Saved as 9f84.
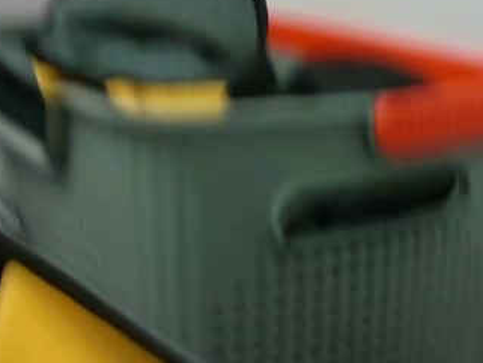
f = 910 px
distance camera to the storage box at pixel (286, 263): 0.428 m
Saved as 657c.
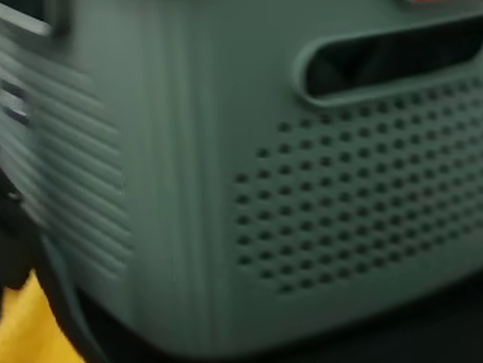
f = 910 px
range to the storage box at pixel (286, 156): 0.403 m
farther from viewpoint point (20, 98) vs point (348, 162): point (20, 98)
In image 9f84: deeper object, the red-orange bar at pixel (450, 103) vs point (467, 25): point (467, 25)
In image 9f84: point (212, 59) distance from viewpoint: 0.612 m
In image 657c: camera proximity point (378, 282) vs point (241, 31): point (241, 31)
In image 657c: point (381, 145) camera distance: 0.429 m
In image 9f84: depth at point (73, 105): 0.418 m
